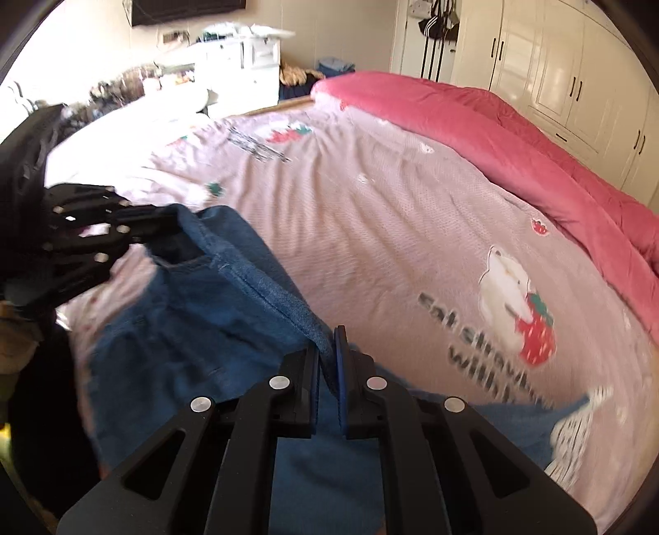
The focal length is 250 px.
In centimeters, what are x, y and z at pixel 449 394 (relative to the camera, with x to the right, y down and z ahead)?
(11.0, 11.1, 18.9)

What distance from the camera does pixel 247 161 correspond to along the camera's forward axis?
1.394ft

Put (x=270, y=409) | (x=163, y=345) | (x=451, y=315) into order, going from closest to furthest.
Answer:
(x=270, y=409) → (x=163, y=345) → (x=451, y=315)

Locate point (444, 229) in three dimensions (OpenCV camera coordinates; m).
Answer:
(0.165, -0.059, 0.325)

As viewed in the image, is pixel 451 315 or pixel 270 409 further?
pixel 451 315

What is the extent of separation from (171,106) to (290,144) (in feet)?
3.55

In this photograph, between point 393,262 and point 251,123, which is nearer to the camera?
point 393,262

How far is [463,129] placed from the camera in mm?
466

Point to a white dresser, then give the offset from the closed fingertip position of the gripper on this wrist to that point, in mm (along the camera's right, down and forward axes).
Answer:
[247, 61], offset (-481, -1297, 942)

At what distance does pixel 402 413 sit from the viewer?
0.06 m

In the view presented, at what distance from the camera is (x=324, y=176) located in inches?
15.56

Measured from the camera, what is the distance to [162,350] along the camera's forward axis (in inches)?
7.19

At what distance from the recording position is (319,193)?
0.36 m

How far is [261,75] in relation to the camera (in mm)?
1206

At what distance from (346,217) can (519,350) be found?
27.5 cm

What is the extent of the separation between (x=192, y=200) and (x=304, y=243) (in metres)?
0.20

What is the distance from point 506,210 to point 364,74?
749 mm

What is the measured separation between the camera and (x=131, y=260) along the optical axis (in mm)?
262
